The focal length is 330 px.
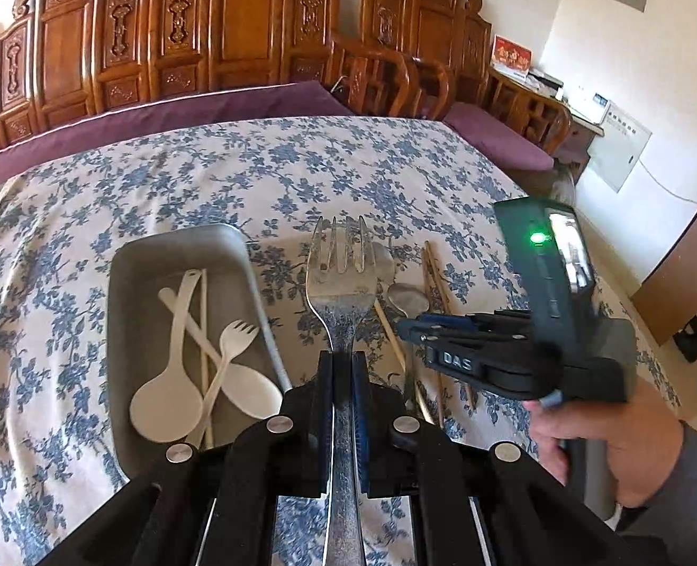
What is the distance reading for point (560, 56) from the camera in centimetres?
127.7

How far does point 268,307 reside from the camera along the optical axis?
29.2cm

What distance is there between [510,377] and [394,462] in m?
0.105

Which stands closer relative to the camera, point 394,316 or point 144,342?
point 144,342

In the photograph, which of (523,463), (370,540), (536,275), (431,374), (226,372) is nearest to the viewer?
(523,463)

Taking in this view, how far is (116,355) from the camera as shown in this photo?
19.0cm

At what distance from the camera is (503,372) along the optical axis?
0.151 m

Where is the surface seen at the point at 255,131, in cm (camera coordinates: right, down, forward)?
(-16.5, -26.9, 51.8)

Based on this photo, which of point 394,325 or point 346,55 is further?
point 346,55

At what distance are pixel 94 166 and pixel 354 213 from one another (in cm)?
44.2

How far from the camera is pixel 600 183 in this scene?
1.361m

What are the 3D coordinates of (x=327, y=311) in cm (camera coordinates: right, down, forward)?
(-0.9, 1.3, 14.4)

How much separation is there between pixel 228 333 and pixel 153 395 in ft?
0.260

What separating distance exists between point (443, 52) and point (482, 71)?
257 mm

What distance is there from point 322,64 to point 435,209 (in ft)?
3.220

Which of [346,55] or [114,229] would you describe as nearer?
[114,229]

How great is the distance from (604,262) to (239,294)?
1.904 m

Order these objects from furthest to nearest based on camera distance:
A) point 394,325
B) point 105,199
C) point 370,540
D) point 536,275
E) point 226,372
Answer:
1. point 105,199
2. point 394,325
3. point 226,372
4. point 370,540
5. point 536,275

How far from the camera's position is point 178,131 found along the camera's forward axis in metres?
0.484

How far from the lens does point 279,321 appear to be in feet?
0.932

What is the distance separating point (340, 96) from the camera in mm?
1004

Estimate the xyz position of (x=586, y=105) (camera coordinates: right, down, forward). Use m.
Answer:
(1.319, -0.975, 1.230)

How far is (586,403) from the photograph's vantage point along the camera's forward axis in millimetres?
128
